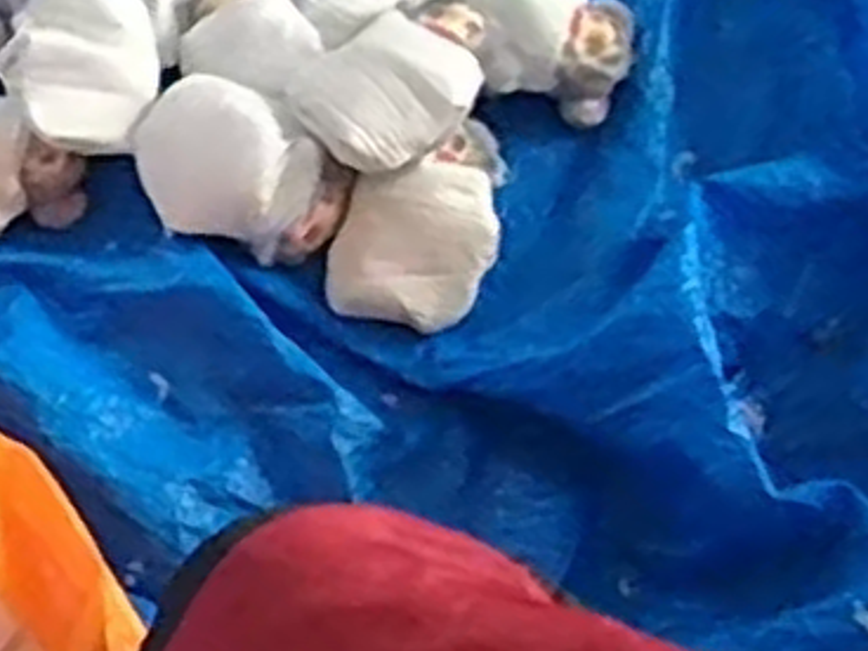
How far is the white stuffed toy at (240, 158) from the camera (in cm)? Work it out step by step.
Edges: (135, 135), (345, 204)
Real size ≈ 17.4 cm
Size in pixels = √((345 − 135)² + (204 − 135)²) = 221 px
Focal length ≈ 1430 px
Depth = focal length × real size / size in pixels = 1430 × 17.4 / 221 = 112.6 cm
